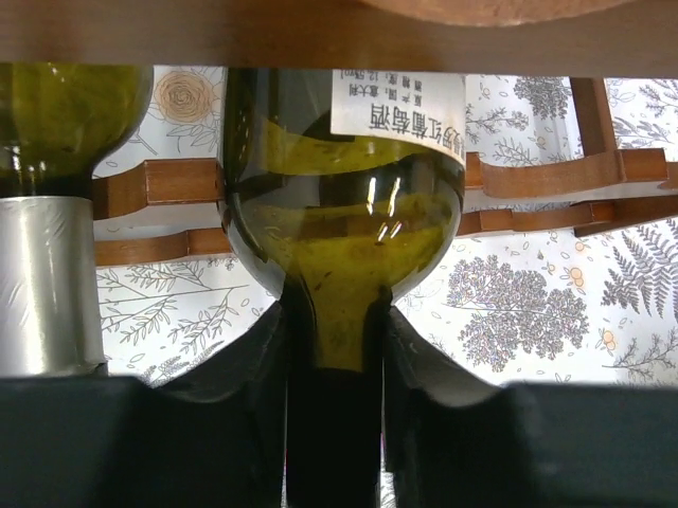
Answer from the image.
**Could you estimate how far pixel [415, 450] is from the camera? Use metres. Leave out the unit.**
0.078

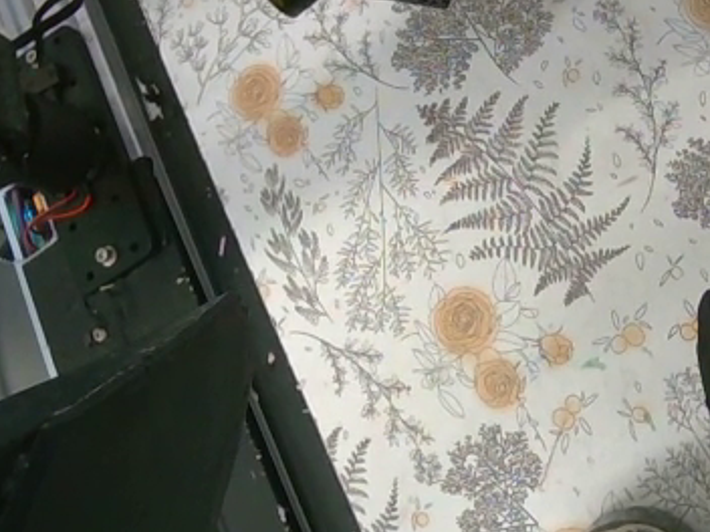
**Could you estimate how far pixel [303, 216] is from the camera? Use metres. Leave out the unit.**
0.522

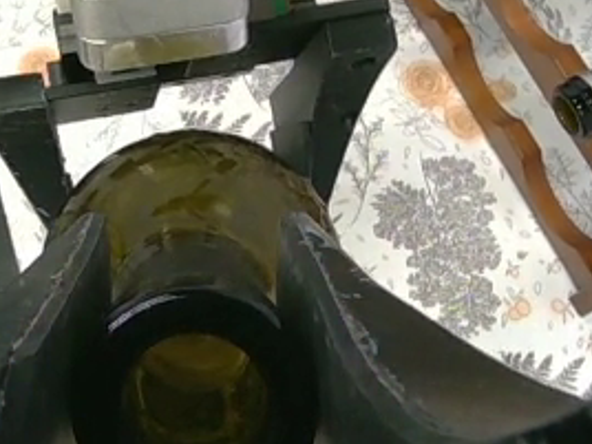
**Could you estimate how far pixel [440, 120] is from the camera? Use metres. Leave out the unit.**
0.663

